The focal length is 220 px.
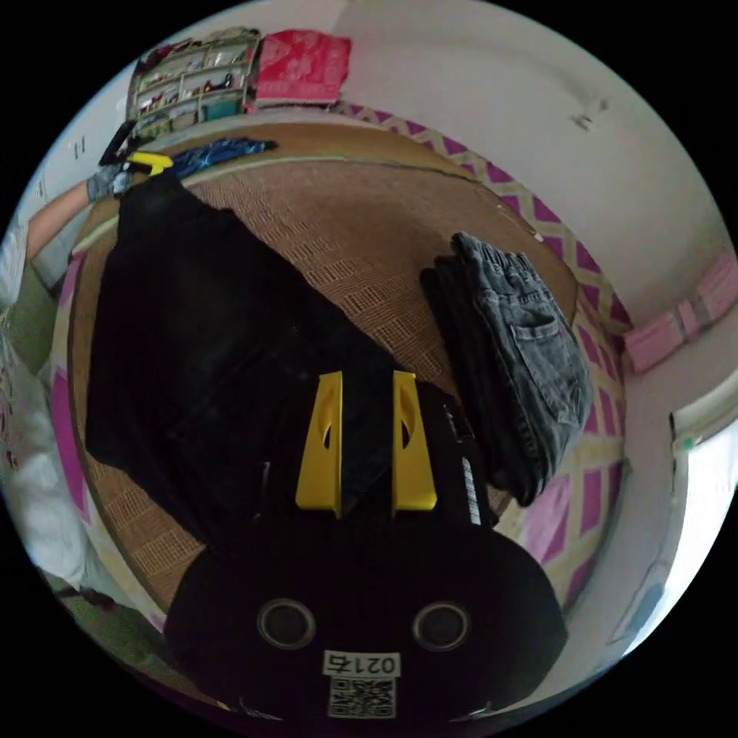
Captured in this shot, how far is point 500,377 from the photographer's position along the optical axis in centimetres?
28.6

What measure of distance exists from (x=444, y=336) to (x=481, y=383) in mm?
117

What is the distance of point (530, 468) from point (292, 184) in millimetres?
849

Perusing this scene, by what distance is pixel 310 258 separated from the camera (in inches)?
14.75

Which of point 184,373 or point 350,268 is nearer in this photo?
point 184,373

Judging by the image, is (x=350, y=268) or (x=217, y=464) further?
(x=350, y=268)

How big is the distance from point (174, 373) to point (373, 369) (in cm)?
26.2

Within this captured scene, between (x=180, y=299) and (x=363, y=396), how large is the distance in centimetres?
32.2

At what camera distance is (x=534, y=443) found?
245mm

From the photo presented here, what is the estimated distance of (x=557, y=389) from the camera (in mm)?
311

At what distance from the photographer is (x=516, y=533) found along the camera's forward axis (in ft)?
0.975

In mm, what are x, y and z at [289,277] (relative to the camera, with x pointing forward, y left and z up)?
(319, 133, 158)

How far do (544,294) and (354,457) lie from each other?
1.757 ft

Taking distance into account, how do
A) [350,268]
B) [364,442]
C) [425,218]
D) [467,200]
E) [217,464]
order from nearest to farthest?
[217,464] → [364,442] → [350,268] → [425,218] → [467,200]

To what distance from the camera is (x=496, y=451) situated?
0.282 metres

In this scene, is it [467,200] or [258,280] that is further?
[467,200]

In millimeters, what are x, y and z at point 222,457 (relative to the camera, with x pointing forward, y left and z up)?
(192, 158, -85)

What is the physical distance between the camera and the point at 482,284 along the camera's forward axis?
303mm

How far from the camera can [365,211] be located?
50.0 centimetres

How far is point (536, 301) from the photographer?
0.362 metres

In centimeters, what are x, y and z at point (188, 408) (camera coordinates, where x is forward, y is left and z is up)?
(19.7, 20.8, -3.7)

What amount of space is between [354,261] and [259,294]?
0.662 ft

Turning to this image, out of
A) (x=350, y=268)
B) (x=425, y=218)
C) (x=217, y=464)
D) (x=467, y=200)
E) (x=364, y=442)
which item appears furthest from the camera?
(x=467, y=200)
